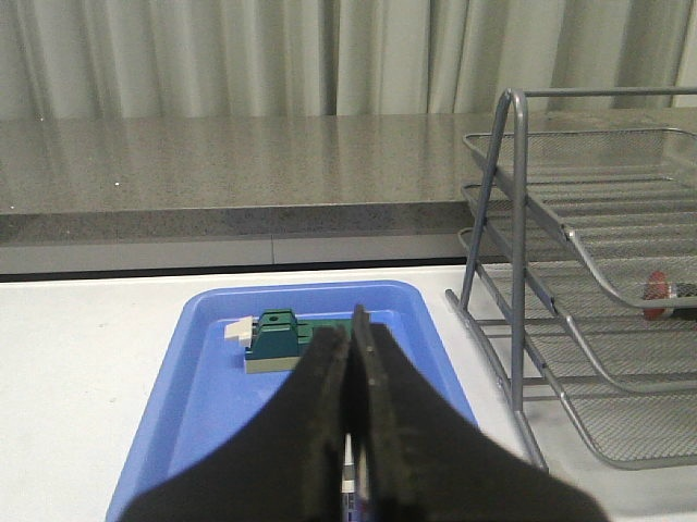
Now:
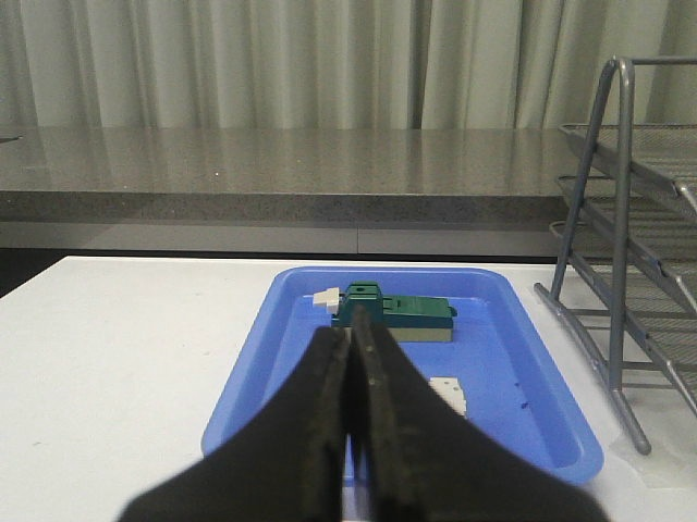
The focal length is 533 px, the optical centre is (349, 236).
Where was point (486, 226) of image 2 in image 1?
[399, 231]
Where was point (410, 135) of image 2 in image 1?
[324, 125]
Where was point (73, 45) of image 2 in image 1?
out of view
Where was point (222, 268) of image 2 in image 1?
[129, 290]
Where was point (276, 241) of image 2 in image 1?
[186, 257]
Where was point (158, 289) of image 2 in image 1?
[57, 322]
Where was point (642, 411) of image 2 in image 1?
[541, 427]
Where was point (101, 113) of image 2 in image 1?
out of view
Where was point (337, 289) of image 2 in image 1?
[250, 319]
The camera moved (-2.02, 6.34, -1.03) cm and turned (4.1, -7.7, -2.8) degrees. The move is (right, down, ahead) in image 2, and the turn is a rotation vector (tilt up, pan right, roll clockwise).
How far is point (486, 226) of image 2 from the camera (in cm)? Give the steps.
Same point in image 1: (399, 231)
Lens distortion: small
Corrected for the turn = (399, 231) rotated by (-4.1, 7.7, 2.8) degrees = (472, 274)
Disparity in y = 274 - 226 = 48 px
Pixels from centre = 274 - 236 = 38 px
Depth = (focal length * move down - pixels from centre * move ahead) / disparity = (533 * 6.34 - 38 * (-1.03)) / 48 = (3379.22 - (-39.14)) / 48 = 3418.36 / 48 = 71.2 cm
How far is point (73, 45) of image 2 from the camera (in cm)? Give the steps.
Same point in image 1: out of view, so can't triangulate
Depth ≈ 127.7 cm
